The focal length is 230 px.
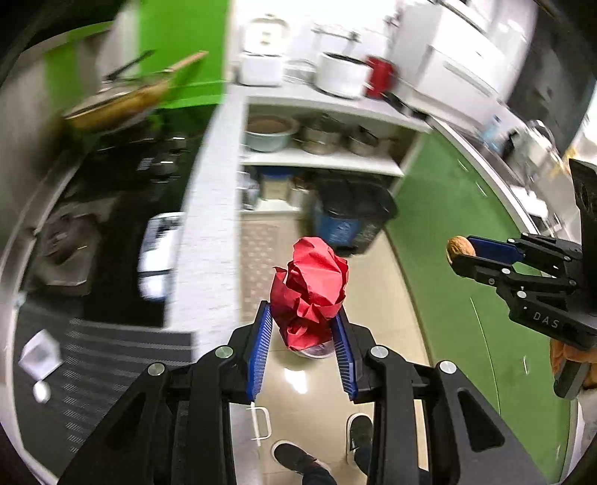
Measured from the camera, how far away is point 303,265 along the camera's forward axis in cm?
11.0

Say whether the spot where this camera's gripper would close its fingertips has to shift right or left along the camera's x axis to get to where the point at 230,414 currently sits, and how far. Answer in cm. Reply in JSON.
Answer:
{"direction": "left", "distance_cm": 7.8}

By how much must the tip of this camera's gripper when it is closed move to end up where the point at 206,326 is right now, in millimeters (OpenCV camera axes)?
(-116, 57, 125)

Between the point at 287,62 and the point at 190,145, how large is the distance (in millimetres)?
837

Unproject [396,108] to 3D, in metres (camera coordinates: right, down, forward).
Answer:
(0.490, -0.738, 0.929)

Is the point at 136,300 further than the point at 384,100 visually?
No

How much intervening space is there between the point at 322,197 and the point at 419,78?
751 mm

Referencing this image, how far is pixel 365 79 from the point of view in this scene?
777 millimetres

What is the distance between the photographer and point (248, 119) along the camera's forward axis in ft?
3.555

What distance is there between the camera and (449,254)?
0.537 feet

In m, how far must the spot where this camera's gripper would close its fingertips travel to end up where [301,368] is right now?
0.956

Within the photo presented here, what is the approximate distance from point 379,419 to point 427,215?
1237 millimetres

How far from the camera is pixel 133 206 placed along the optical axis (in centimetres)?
32.9

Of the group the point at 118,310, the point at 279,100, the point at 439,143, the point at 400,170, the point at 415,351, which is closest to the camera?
the point at 118,310

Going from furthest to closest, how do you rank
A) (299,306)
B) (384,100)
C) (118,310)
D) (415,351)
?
1. (415,351)
2. (384,100)
3. (118,310)
4. (299,306)

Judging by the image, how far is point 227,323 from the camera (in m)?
0.263

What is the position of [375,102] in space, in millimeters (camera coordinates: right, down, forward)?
(377, -754, 931)

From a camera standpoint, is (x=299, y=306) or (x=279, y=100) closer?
(x=299, y=306)

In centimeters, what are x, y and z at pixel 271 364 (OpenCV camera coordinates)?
(-13.1, 50.4, 94.1)

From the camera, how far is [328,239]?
1.192 metres

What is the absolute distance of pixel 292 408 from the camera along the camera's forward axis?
32.85 inches

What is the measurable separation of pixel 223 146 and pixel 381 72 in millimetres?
917

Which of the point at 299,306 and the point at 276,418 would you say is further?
the point at 276,418

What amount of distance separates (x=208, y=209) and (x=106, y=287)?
21.3cm

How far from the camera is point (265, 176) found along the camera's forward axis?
1.196 metres

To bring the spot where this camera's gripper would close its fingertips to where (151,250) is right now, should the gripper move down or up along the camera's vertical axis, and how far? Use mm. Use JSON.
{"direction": "up", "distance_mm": 37}

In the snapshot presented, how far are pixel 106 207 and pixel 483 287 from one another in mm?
1219
